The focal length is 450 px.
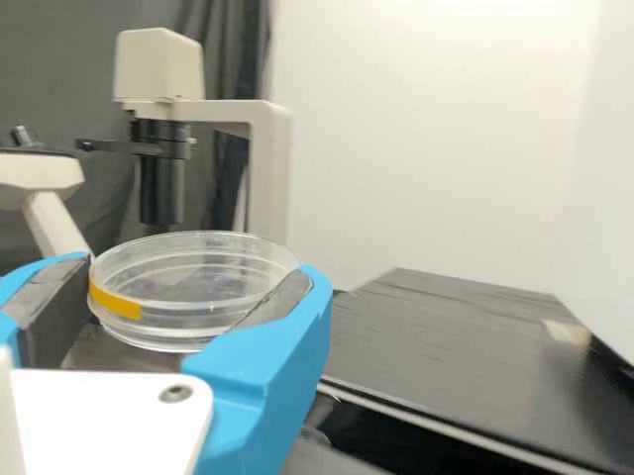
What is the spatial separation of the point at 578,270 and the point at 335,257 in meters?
0.72

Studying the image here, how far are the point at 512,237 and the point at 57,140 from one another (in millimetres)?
1004

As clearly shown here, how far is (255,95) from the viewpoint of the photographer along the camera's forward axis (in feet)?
3.99

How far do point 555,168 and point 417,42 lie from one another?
408 mm

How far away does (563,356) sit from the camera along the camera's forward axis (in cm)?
47.2

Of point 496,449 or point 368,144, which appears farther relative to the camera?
point 368,144

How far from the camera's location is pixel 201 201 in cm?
139.6

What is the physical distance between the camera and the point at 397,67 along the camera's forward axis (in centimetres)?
104.2

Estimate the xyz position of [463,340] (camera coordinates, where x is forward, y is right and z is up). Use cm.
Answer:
(48.7, 15.9, -11.3)

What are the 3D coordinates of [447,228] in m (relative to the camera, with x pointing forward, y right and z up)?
(1.029, 0.301, 0.020)

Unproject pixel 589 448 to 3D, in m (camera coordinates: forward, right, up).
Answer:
(0.304, 0.186, -0.145)

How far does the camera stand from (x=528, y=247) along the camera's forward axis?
0.96 metres

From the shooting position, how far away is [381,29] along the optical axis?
1.04m

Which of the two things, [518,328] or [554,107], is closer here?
[518,328]

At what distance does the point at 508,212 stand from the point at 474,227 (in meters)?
0.08

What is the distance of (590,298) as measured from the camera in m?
0.44

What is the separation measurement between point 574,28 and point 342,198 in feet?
1.96

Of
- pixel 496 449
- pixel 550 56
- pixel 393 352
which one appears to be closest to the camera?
pixel 496 449

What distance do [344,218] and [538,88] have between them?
51.0 centimetres

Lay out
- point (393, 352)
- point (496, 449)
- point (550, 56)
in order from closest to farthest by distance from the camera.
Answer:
point (496, 449)
point (393, 352)
point (550, 56)

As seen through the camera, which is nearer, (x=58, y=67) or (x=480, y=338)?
(x=480, y=338)

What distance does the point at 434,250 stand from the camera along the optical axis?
104.8 centimetres

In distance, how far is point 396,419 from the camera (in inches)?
13.42
